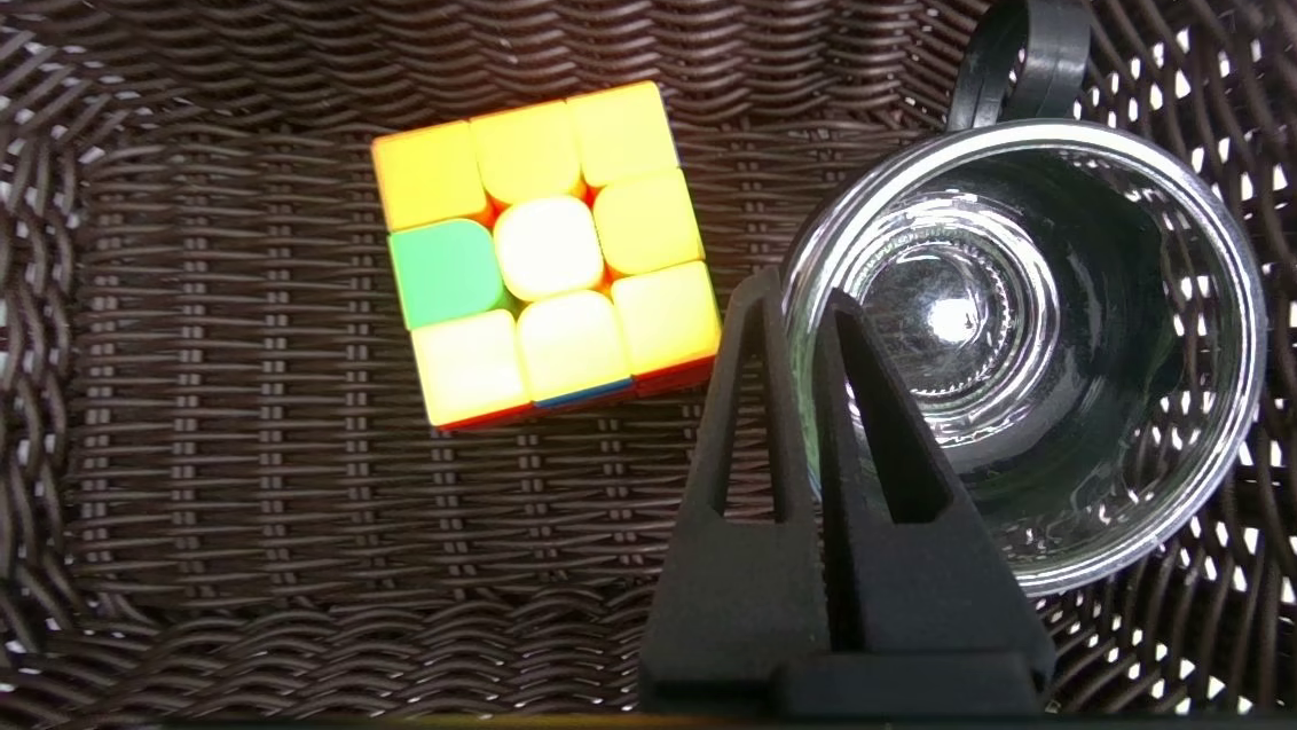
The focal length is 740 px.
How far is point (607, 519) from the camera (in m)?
0.193
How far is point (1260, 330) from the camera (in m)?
0.110
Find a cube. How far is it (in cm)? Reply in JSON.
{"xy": [543, 248], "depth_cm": 13.7}
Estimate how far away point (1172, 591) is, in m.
0.142
